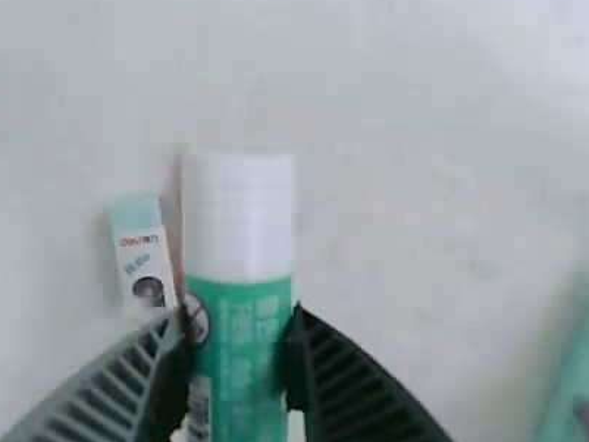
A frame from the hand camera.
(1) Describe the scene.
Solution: A dark, ridged gripper is closed around or positioned at a green tube with a white cap, which looks like a glue stick. A small eraser in a printed white sleeve lies beside it on a pale surface. Part of a blurry teal object shows at the right edge.
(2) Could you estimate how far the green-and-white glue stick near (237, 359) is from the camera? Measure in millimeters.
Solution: Approximately 127 millimeters.
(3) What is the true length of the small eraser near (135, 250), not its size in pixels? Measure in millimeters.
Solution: Approximately 37 millimeters.
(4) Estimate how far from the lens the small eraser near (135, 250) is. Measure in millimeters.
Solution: Approximately 210 millimeters.
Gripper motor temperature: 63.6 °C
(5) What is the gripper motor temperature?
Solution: 63.6 °C
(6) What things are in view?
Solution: A green-and-white glue stick, a small eraser, part of a teal object and two dark gripper fingers are in view.
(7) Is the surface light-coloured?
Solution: Yes, the surface is a pale whitish grey.
